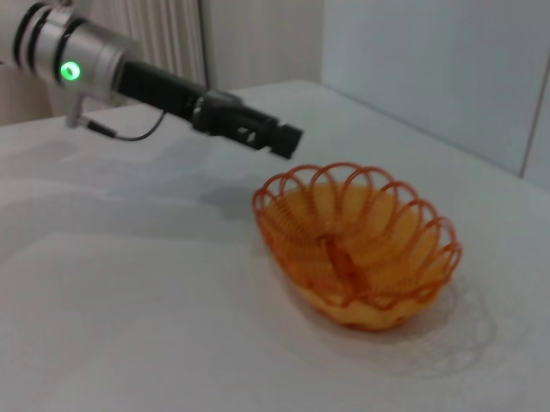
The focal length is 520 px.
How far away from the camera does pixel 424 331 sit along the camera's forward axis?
327 mm

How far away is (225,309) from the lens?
35.1 cm

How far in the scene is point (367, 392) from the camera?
286mm

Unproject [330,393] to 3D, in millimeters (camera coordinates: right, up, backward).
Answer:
(30, -103, -286)

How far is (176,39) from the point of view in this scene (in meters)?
1.90

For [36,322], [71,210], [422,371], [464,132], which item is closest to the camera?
[422,371]

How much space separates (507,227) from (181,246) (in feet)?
0.88

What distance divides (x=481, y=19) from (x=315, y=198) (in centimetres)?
26.6

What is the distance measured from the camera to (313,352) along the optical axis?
0.31 metres

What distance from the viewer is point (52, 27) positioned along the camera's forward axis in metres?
0.37

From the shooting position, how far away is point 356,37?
0.71 metres

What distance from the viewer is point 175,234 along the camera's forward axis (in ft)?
1.44

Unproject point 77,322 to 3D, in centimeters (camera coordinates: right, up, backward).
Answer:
(-12.8, -7.6, -34.4)

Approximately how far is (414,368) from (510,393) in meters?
0.05

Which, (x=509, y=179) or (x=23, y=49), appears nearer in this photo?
(x=23, y=49)

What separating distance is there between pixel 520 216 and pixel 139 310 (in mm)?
321

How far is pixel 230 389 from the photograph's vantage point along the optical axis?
0.29m

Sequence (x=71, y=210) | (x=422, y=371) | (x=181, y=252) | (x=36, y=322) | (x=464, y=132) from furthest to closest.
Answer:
(x=464, y=132)
(x=71, y=210)
(x=181, y=252)
(x=36, y=322)
(x=422, y=371)

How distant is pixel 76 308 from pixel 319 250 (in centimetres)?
17.8

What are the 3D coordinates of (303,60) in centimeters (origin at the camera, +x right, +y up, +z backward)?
(6.9, 35.4, -127.0)

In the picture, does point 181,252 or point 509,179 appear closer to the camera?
point 181,252

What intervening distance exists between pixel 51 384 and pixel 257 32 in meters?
1.32

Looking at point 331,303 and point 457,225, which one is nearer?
point 331,303
